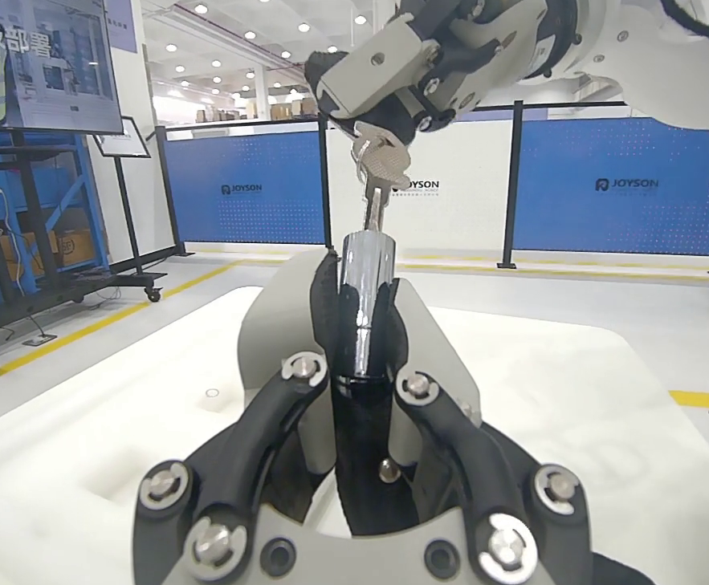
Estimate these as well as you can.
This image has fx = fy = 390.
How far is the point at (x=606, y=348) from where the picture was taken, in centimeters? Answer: Around 46.7 centimeters.
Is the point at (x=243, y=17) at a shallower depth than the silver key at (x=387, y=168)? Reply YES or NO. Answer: NO
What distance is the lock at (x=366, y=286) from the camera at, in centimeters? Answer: 12.6 centimeters, roughly.
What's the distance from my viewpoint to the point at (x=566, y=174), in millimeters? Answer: I'd estimate 2698 millimeters.
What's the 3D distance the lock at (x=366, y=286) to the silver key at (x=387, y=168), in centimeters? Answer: Around 6.1 centimeters.
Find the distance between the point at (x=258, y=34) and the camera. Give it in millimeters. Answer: 5349 millimeters from the camera.
